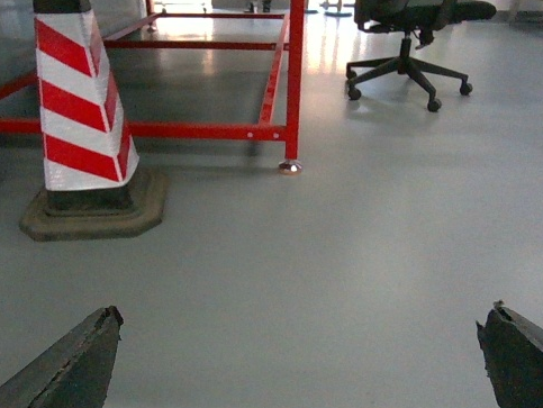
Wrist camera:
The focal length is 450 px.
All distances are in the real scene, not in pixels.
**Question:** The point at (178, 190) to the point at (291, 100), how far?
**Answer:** 0.44 m.

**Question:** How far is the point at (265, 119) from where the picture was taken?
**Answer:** 1.52 m.

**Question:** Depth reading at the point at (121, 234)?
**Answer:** 1.14 m.

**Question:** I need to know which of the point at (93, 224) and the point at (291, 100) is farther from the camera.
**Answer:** The point at (291, 100).

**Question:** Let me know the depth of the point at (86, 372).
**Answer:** 0.08 m.

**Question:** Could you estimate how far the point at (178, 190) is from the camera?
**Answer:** 1.37 m.

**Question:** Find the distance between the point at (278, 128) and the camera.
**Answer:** 1.42 m.

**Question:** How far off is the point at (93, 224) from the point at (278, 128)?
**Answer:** 0.62 m.

